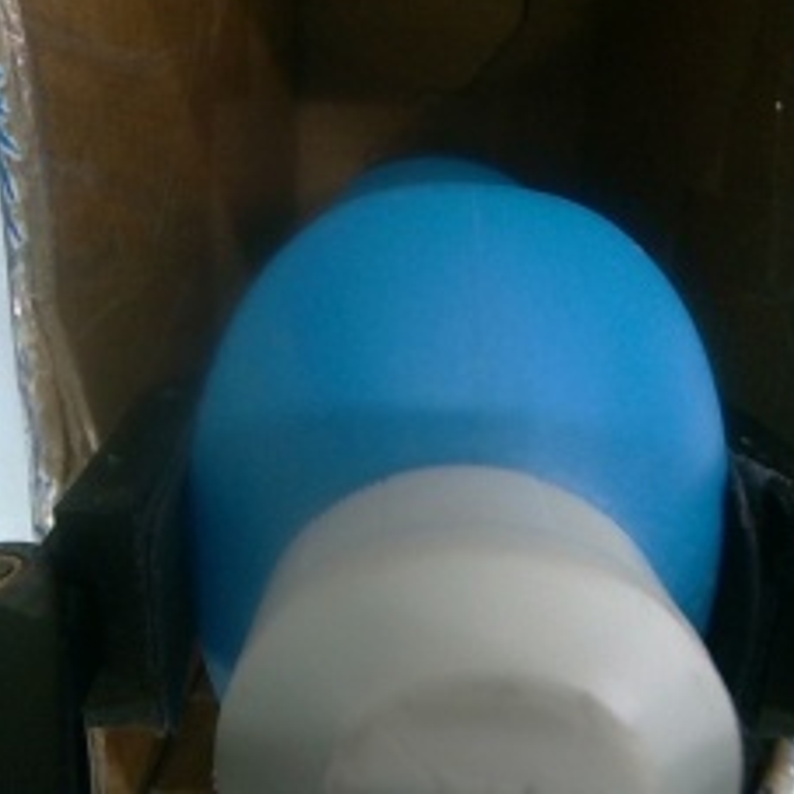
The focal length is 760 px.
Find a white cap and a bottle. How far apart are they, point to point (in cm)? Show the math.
White cap: at (477, 659), depth ≈ 5.1 cm
Bottle: at (463, 452), depth ≈ 7.0 cm
Gap in the image plane ≈ 1.2 cm
Depth gap = 7.0 − 5.1 = 1.9 cm
Total distance = √(gap in the image plane² + depth gap²) = √(1.2² + 1.9²) = 2.2 cm
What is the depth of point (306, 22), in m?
0.226
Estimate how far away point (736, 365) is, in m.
0.114
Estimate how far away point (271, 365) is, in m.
0.079
